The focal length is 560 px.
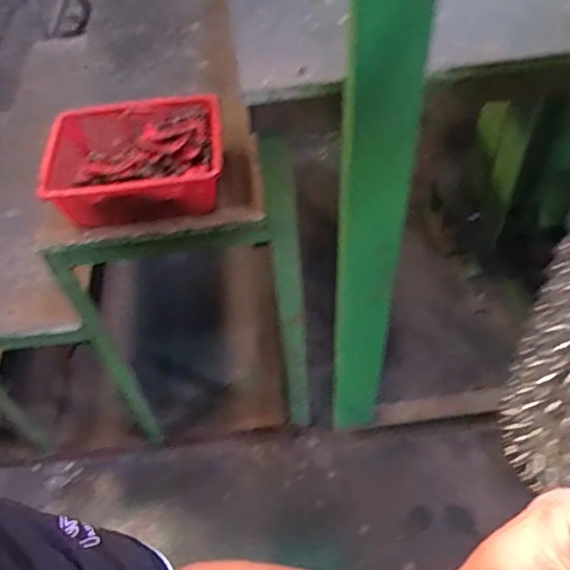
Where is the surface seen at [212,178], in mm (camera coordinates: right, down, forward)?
(-119, -173, 910)

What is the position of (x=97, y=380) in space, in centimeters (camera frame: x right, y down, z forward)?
(-55.5, 28.2, 165.2)

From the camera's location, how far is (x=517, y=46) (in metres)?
0.85

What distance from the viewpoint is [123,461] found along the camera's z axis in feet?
5.31

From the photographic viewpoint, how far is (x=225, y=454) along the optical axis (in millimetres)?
1612

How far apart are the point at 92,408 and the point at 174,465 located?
31.6 centimetres

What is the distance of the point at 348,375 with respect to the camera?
40.72 inches

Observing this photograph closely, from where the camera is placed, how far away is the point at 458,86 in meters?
0.82

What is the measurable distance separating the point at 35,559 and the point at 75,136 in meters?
0.93

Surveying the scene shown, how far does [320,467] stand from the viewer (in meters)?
1.52

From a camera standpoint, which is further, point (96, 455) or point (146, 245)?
point (96, 455)

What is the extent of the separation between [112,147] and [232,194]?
250 mm

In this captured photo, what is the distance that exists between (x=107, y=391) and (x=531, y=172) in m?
1.37

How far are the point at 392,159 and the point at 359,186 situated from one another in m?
0.05

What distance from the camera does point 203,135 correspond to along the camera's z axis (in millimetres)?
987

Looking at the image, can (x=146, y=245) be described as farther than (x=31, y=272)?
No

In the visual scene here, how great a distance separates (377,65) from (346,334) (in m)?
0.48

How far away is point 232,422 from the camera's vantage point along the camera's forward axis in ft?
5.46

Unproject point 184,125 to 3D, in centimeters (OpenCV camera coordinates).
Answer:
(-17.9, -28.4, 99.4)

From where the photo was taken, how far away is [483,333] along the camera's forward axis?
195.9 cm

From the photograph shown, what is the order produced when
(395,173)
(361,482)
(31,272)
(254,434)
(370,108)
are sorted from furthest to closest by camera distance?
(254,434), (361,482), (31,272), (395,173), (370,108)

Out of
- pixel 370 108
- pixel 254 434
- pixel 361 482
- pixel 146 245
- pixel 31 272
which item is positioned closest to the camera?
pixel 370 108

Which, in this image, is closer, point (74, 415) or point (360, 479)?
point (360, 479)
